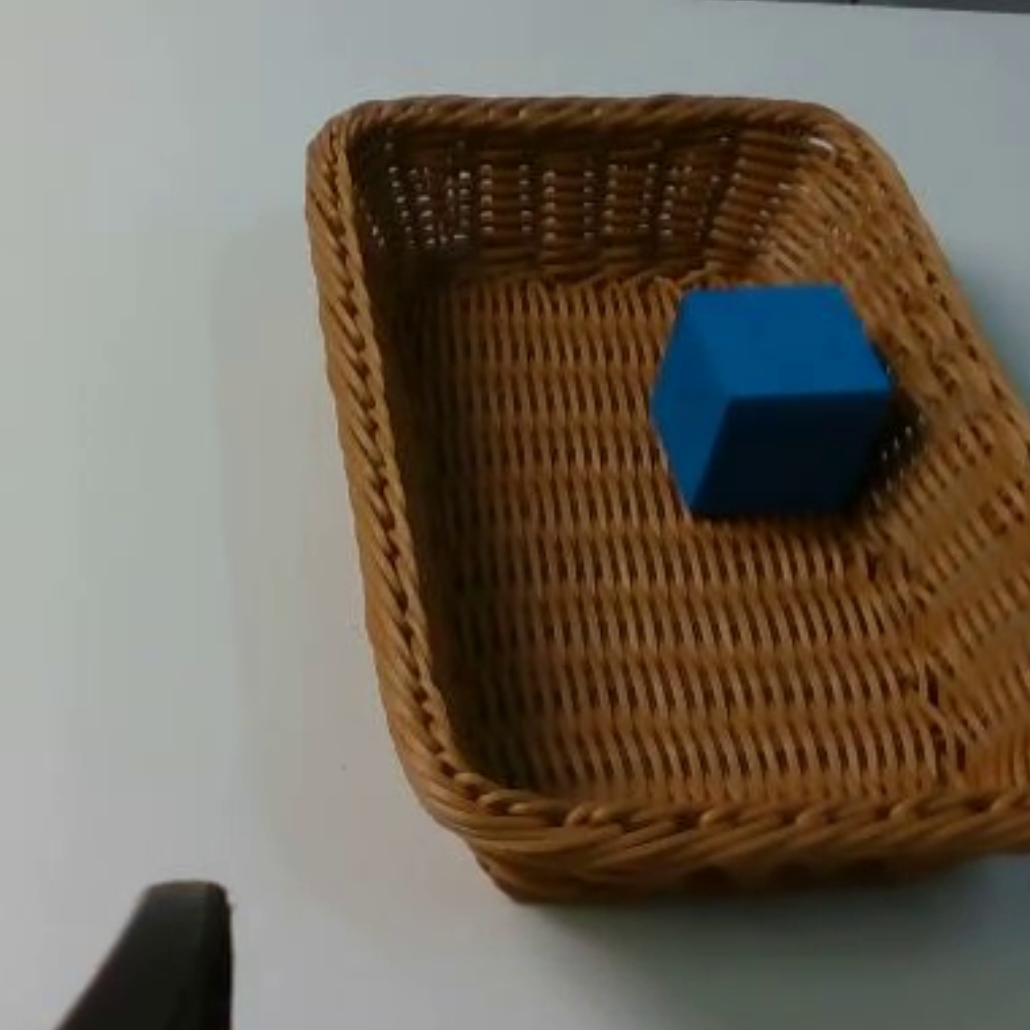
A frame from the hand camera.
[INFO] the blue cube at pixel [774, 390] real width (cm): 7.6
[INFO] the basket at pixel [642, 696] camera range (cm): 47.8
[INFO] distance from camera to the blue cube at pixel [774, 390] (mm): 488
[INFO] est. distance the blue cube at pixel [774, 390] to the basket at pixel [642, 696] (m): 0.098
